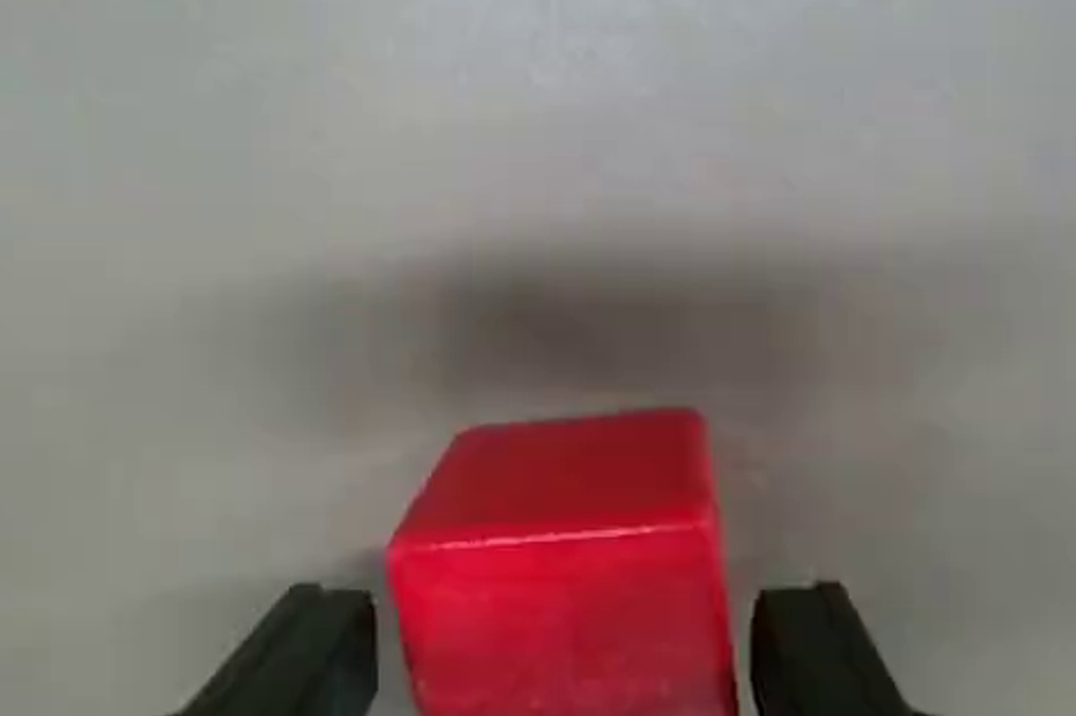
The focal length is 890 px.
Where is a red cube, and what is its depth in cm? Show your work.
Pixel: (556, 554)
Opposite edges: (403, 630), (725, 599)
Span in the image = √((725 - 403)² + (630 - 599)²) = 323 px
Real span ≈ 4.4 cm
Depth = focal length × real span / span in the image = 890 × 4.4 / 323 = 12.1 cm
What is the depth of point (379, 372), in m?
0.17
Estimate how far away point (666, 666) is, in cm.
12.0
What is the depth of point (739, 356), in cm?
16.7
